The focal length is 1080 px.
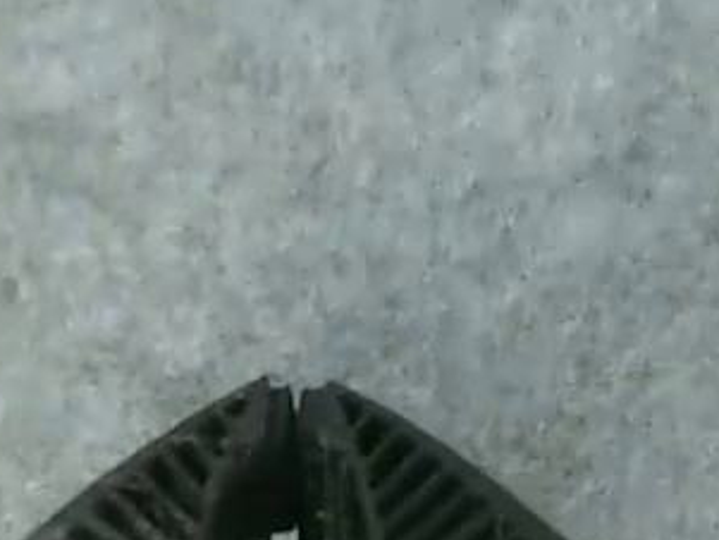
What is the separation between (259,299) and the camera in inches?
5.21

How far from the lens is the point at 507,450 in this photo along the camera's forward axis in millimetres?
133

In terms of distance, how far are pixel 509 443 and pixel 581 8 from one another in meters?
0.06

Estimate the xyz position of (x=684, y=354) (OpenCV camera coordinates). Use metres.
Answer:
(0.041, 0.011, 0.135)

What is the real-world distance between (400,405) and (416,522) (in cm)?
2.8

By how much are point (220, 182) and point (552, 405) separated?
0.161 ft

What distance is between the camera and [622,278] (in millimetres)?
136

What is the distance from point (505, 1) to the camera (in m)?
0.14

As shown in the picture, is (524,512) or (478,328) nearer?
(524,512)

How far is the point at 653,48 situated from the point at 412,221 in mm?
38

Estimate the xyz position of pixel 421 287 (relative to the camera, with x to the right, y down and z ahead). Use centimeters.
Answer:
(0.8, 0.2, 13.4)

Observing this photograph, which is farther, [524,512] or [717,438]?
[717,438]

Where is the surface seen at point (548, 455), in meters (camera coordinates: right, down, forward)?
(0.023, 0.023, 0.134)

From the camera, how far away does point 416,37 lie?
0.14 m

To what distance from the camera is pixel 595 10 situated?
137 mm

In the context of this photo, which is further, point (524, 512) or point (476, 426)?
point (476, 426)

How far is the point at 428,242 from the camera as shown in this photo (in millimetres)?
134

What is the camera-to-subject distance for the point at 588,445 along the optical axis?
0.440 feet

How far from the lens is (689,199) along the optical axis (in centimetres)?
13.7

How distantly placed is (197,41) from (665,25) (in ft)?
0.19

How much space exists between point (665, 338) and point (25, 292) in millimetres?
79
